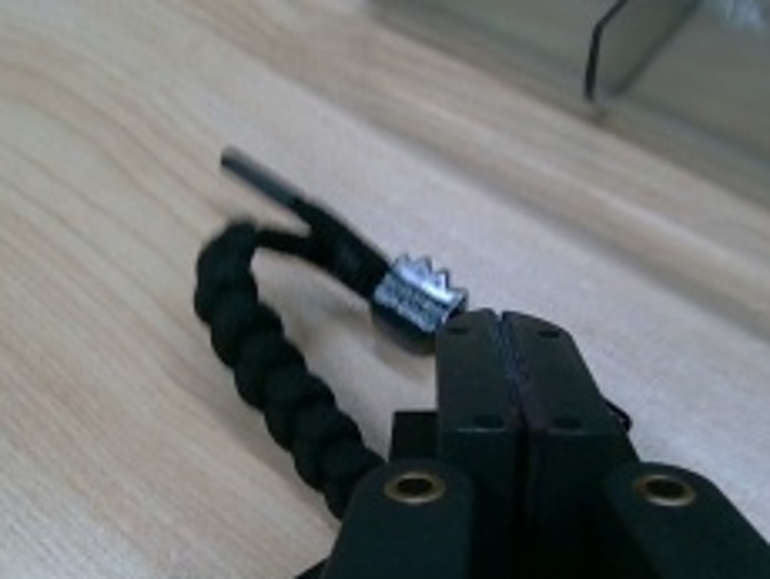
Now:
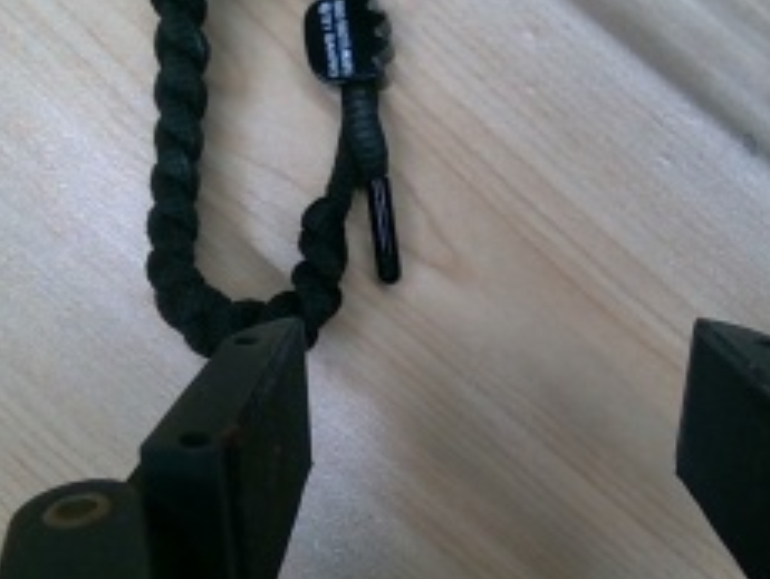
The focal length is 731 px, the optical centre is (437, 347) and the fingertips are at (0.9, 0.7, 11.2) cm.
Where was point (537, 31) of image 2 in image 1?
[588, 285]
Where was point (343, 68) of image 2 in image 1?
[427, 327]
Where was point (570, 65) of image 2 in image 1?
[624, 309]
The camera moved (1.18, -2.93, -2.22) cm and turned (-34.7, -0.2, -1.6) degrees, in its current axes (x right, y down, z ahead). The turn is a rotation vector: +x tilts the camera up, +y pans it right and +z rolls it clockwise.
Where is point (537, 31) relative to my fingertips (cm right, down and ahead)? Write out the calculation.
Same point in image 1: (588, 285)
Lens distortion: small
Without the rotation = (588, 285) rotated by (34.7, 0.2, 1.6) degrees = (645, -250)
Shift in y = -250 − 31 = -281 px
Pixels from centre = -250 − 347 = -597 px
Depth = (focal length × move down − pixels from centre × move ahead) / shift = (731 × (-2.93) − (-597) × (-2.22)) / (-281) = (-2141.83 − 1325.34) / (-281) = -3467.17 / (-281) = 12.3 cm
Right of the camera = (x − centre x) × depth / focal length = (537 − 437) × 12.3 / 731 = 1.7 cm
Down from the camera = (y − centre y) × depth / focal length = (31 − 347) × 12.3 / 731 = -5.3 cm
From the fingertips = (right, down, depth) − fingertips = (1.7, -5.3, 12.3) − (0.9, 0.7, 11.2) = (0.8, -6.0, 1.1) cm
Between the fingers? no
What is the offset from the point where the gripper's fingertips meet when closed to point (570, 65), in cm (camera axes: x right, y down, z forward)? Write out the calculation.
Same point in image 1: (624, 309)
Lens distortion: small
Without the rotation = (624, 309) rotated by (34.7, 0.2, 1.6) degrees = (684, -210)
Shift in y = -210 − 65 = -275 px
Pixels from centre = -210 − 347 = -557 px
Depth = (focal length × move down − pixels from centre × move ahead) / shift = (731 × (-2.93) − (-557) × (-2.22)) / (-275) = (-2141.83 − 1236.54) / (-275) = -3378.37 / (-275) = 12.3 cm
Right of the camera = (x − centre x) × depth / focal length = (570 − 437) × 12.3 / 731 = 2.2 cm
Down from the camera = (y − centre y) × depth / focal length = (65 − 347) × 12.3 / 731 = -4.7 cm
From the fingertips = (right, down, depth) − fingertips = (2.2, -4.7, 12.3) − (0.9, 0.7, 11.2) = (1.3, -5.4, 1.1) cm
Between the fingers? no
